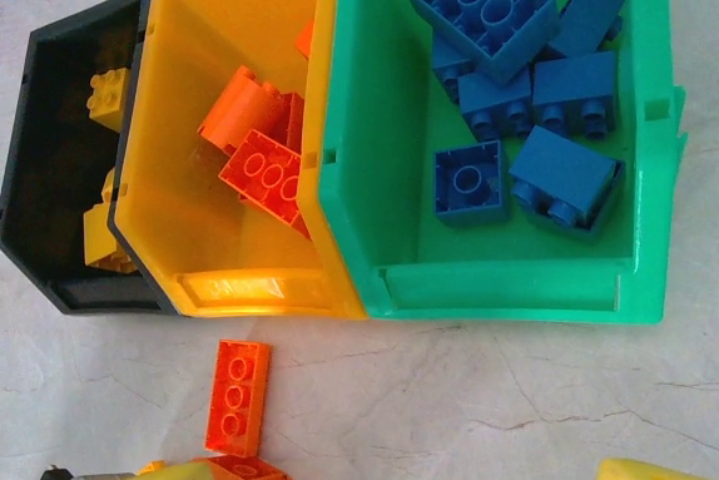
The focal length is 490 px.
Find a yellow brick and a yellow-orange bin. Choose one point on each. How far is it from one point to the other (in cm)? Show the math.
Yellow brick: pixel (109, 87), depth ≈ 33.4 cm
Yellow-orange bin: pixel (218, 255), depth ≈ 29.0 cm
Offset across the image ≈ 15.1 cm
Depth offset = 33.4 - 29.0 = 4.4 cm
Distance = √(offset across the image² + depth offset²) = √(15.1² + 4.4²) = 15.7 cm
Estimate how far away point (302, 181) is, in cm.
19.4
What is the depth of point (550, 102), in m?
0.202
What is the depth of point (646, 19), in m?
0.147
